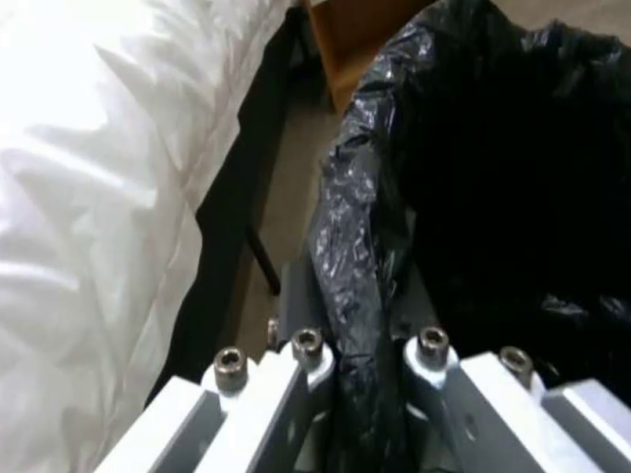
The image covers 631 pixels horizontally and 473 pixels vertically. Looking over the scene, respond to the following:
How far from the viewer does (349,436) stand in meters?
0.090

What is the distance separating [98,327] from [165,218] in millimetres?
118

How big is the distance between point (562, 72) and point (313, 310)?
14.2 cm

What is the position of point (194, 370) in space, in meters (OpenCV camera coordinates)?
(-0.168, 0.138, 0.516)

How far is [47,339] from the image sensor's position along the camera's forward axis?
0.957 ft

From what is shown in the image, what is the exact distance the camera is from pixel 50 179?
1.072ft

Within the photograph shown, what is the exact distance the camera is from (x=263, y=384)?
0.262 ft

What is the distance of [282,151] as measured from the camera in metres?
1.326

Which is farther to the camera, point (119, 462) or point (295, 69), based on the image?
point (295, 69)

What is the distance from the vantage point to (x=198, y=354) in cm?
52.8

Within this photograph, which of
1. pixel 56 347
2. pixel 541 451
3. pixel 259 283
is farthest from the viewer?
pixel 259 283

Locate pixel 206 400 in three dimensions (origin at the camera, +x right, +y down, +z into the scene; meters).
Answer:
(-0.024, 0.027, 0.081)

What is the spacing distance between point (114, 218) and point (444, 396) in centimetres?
36.1

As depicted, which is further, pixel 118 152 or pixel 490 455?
pixel 118 152

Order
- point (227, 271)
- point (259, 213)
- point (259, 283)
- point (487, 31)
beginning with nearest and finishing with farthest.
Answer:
point (487, 31) < point (227, 271) < point (259, 283) < point (259, 213)

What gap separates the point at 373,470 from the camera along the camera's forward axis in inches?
3.42

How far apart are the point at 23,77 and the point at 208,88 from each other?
0.822ft

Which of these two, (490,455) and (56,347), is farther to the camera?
(56,347)

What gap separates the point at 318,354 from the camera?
0.305ft

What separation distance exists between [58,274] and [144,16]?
0.328 meters

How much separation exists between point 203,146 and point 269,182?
2.222ft

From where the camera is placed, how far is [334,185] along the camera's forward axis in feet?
0.407

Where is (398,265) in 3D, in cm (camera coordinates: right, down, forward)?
(2.5, 0.6, 11.3)
